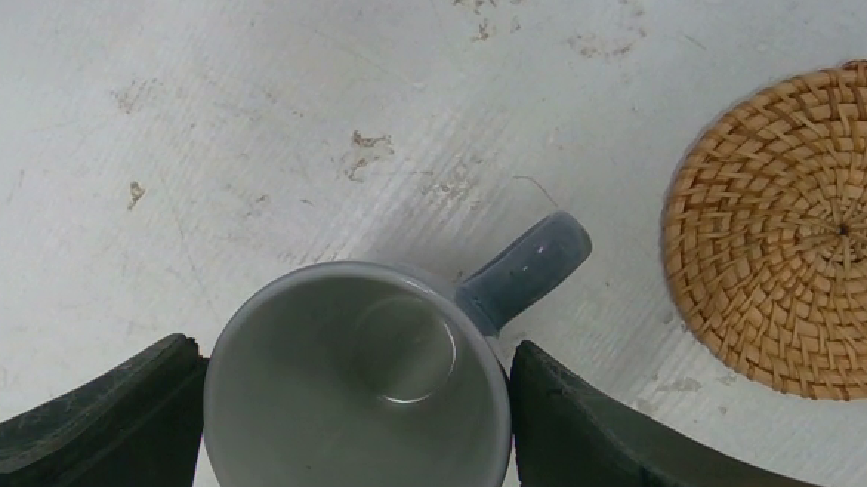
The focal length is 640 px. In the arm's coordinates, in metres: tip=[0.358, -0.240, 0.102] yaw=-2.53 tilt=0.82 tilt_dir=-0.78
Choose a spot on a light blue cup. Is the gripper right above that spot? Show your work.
Light blue cup: pixel (360, 409)
Where the gripper would land: (387, 326)
Error right in the image ≈ -0.006 m
Error up in the image ≈ -0.023 m
Image right, in the arm's axes = (cos(yaw), sin(yaw)) = (cos(-2.53), sin(-2.53)) = (-0.819, -0.574)
Image up, in the arm's axes = (-sin(yaw), cos(yaw)) = (0.574, -0.819)
Move = error right * image right + error up * image up = -0.006 * (-0.819, -0.574) + (-0.023) * (0.574, -0.819) = (-0.008, 0.022) m
Target = tip + move = (0.358, -0.240) + (-0.008, 0.022) = (0.350, -0.218) m
Distance to move = sqrt((-0.008)^2 + 0.022^2) = 0.023 m
Lined up (within 0.02 m)? 0.023 >= 0.02, so no
